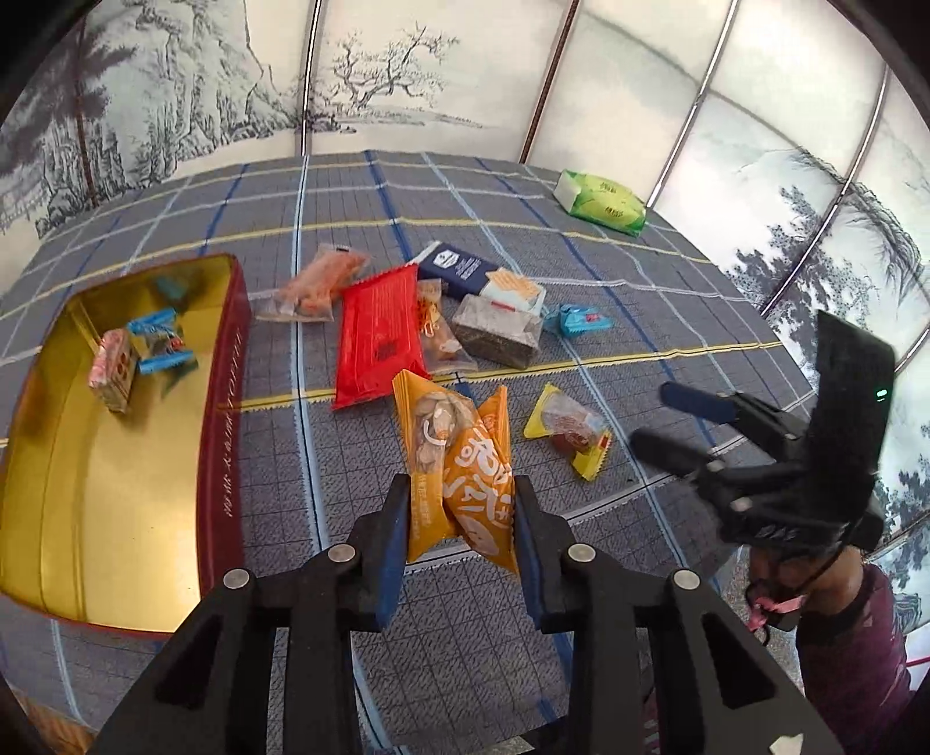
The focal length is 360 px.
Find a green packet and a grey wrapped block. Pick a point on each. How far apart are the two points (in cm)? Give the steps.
Green packet: at (602, 201), depth ~ 45.6 cm
Grey wrapped block: at (497, 331), depth ~ 23.8 cm
Offset across the image ~ 31.4 cm
Depth offset = 45.6 - 23.8 = 21.8 cm
Straight-line distance = sqrt(offset across the image**2 + depth offset**2) = sqrt(31.4**2 + 21.8**2) = 38.2 cm
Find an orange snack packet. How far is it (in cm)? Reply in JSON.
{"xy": [460, 465], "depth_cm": 10.8}
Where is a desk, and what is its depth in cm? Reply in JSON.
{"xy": [528, 218], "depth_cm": 43.3}
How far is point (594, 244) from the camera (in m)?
0.43
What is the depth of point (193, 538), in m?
0.14
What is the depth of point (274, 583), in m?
0.07
